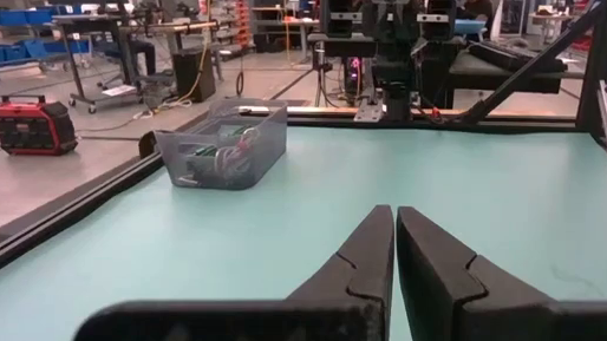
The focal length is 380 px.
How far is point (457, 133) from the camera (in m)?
0.763
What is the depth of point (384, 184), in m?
0.563
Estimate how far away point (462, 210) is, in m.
0.489
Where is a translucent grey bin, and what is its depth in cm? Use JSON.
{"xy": [220, 157], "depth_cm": 54.8}
